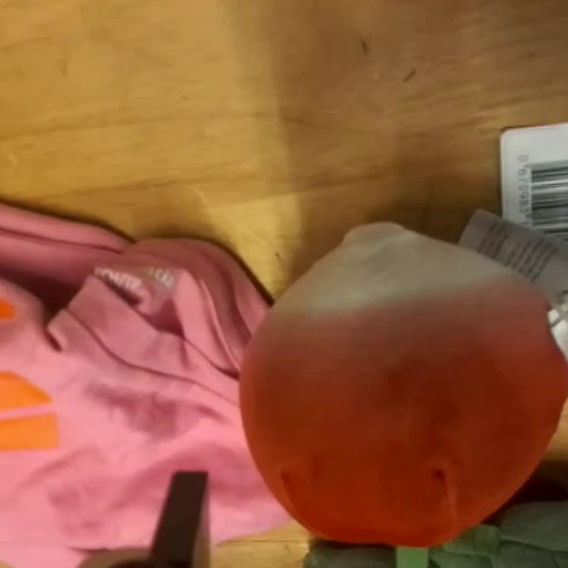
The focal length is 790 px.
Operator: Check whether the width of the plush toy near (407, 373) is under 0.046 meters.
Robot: no
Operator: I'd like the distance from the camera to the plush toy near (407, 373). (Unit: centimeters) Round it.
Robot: 17 centimeters, roughly.
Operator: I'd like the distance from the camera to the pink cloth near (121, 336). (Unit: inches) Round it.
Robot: About 8 inches from the camera.
